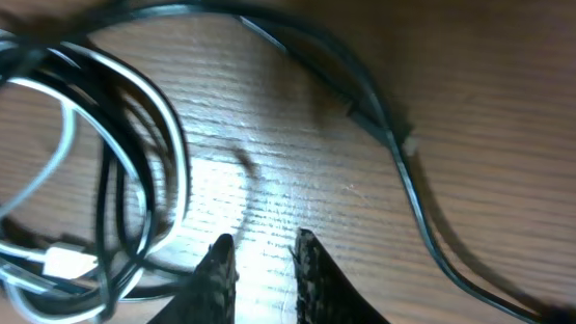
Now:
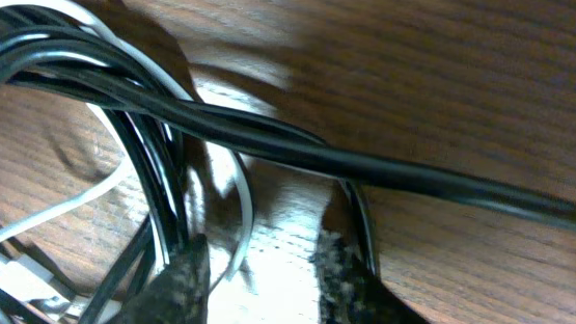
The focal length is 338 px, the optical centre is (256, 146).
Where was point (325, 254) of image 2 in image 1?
on the gripper
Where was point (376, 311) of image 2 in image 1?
on the gripper
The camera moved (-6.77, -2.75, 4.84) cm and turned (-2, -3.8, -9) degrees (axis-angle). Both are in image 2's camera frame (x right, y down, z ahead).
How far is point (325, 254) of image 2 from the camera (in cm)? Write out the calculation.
Match in image 1: it moves with the camera, so can't triangulate
Depth by eye ~ 9.0 cm
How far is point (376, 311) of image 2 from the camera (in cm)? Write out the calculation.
Match in image 1: it moves with the camera, so can't triangulate
Depth by eye ~ 5.8 cm
